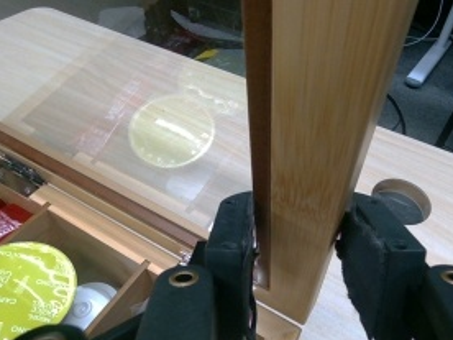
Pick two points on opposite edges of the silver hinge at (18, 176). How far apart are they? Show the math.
Actual size ≈ 1.5 cm
Edges: (12, 187), (26, 164)
Size in the image = √((26 − 12)² + (187 − 164)²) = 27 px
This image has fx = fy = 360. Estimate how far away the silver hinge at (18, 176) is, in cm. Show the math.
Depth = focal length × actual size ÷ size in the image = 360 × 1.5 ÷ 27 = 20.0 cm
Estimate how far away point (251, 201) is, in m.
0.09
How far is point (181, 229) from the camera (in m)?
0.17
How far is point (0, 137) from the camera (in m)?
0.20
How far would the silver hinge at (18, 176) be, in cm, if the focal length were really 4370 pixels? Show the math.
Depth = focal length × actual size ÷ size in the image = 4370 × 1.5 ÷ 27 = 242.8 cm
